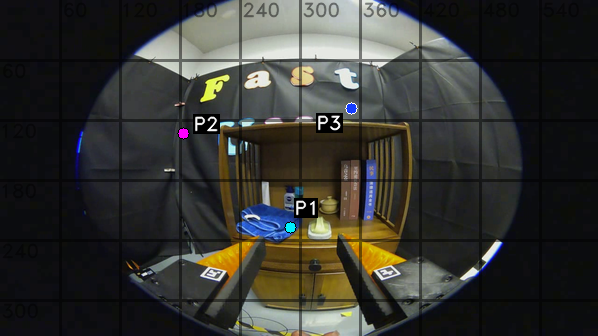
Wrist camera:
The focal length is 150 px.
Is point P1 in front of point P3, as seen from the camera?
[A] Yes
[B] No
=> [A] Yes
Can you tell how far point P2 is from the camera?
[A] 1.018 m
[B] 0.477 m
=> [A] 1.018 m
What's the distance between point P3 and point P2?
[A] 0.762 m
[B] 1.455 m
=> [B] 1.455 m
